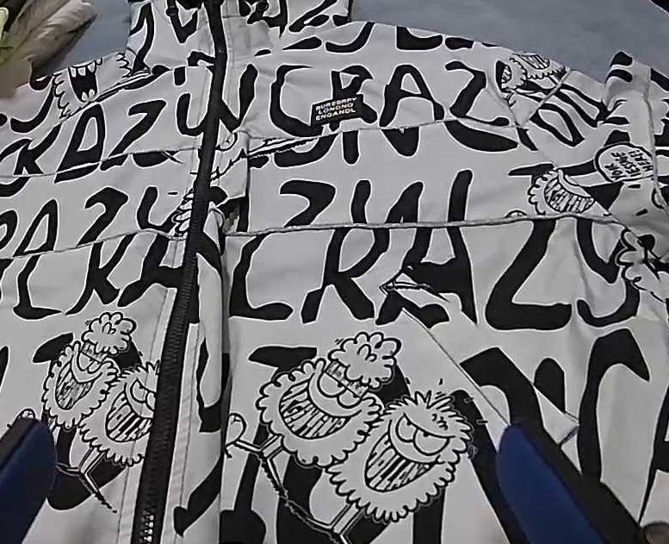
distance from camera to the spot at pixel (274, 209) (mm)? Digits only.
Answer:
379
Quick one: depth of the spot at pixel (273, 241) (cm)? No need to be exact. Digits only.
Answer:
36
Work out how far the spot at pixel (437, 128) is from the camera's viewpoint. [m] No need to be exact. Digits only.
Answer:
0.40
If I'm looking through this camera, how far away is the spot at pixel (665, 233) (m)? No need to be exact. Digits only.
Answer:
0.27
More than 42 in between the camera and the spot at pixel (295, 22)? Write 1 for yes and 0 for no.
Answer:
0
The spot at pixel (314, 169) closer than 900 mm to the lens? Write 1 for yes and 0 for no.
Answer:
1
